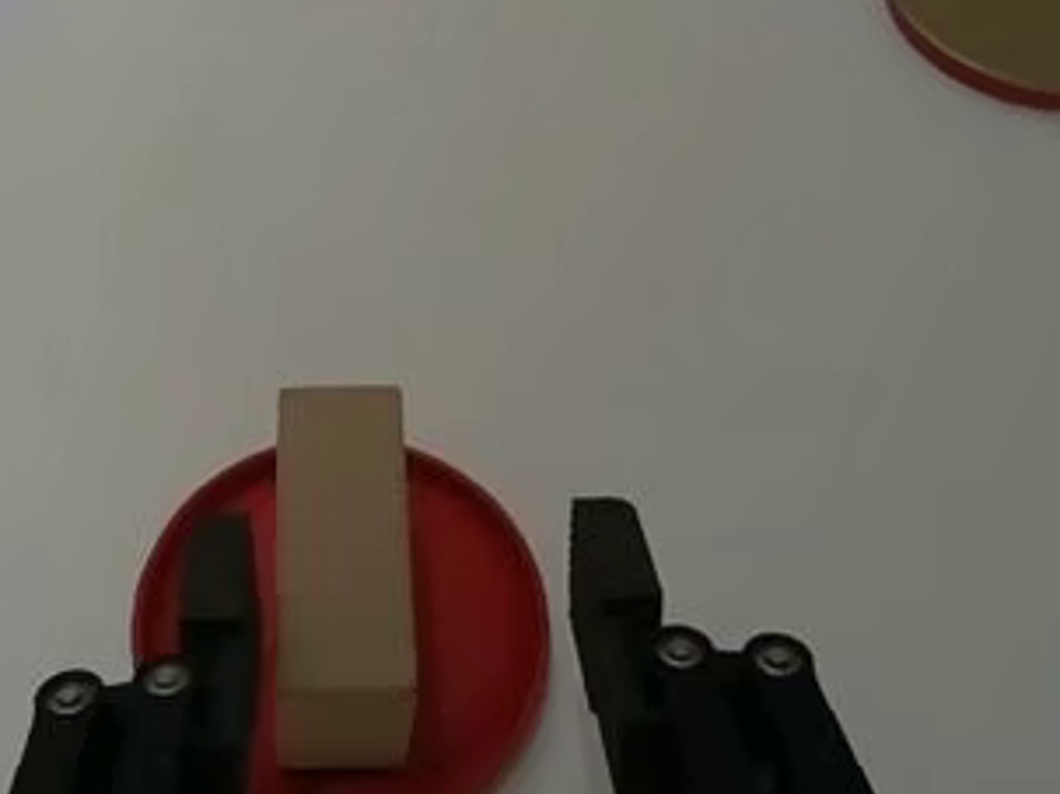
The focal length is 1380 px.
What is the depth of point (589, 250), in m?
0.276
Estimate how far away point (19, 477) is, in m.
0.241
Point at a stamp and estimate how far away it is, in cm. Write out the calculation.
Position in the image: (344, 575)
Opposite edges: (344, 386), (344, 767)
Span in the image = 767 - 386 = 381 px
Physical span: about 5.5 cm
Distance from the camera = focal length * physical span / span in the image = 1380 * 5.5 / 381 = 19.9 cm
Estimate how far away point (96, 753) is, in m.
0.146
